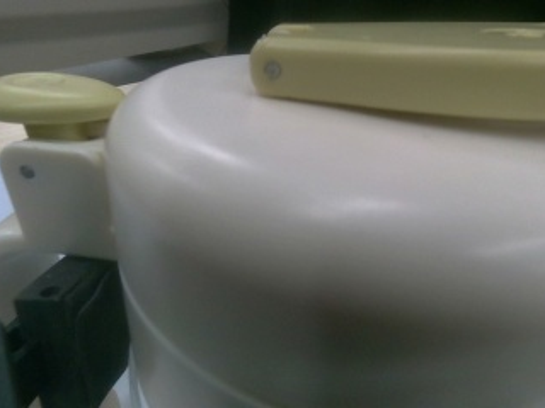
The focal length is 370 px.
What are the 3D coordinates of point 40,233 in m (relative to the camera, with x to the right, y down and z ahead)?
(-0.048, 0.006, 0.078)

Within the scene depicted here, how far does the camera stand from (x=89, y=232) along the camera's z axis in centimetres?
7.4

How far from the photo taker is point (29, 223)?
0.077 m

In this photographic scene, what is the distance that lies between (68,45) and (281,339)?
4.754 feet

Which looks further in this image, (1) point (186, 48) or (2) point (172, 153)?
(1) point (186, 48)

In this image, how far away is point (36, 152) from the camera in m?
0.071

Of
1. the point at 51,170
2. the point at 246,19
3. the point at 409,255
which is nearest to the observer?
the point at 409,255

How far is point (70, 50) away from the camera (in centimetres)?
123.4

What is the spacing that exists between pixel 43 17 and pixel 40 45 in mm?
82

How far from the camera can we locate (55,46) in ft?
3.949

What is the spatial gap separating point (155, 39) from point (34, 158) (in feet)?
4.821

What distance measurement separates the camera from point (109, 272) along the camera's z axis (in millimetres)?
72

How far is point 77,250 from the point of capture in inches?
3.02

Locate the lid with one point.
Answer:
(435, 82)

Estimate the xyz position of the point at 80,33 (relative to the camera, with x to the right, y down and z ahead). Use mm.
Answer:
(-623, -558, 1224)

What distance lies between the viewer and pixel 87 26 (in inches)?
48.26

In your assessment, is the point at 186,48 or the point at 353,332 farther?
the point at 186,48

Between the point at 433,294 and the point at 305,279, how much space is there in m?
0.016
